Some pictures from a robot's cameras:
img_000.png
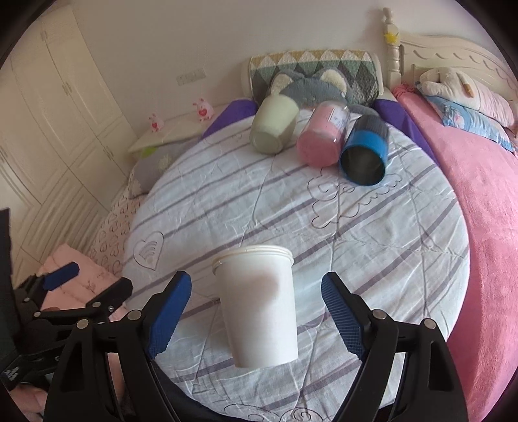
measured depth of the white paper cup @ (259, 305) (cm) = 13.7
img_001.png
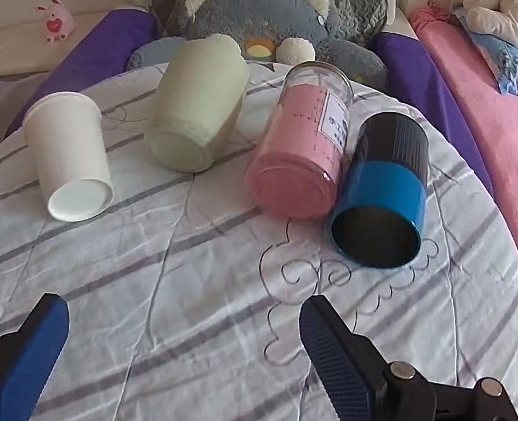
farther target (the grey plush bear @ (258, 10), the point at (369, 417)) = grey plush bear @ (258, 10)
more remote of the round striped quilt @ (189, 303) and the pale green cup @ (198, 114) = pale green cup
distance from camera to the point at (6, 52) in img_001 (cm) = 95.0
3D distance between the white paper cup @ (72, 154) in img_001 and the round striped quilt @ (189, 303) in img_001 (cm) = 13.7
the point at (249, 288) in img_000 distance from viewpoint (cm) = 14.2
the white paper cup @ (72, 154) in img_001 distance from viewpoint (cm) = 22.9
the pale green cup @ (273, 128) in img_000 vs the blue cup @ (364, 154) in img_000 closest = blue cup
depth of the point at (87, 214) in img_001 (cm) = 25.6
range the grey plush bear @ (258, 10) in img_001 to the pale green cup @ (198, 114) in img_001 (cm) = 62.7
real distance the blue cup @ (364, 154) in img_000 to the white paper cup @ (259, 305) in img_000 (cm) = 21.2
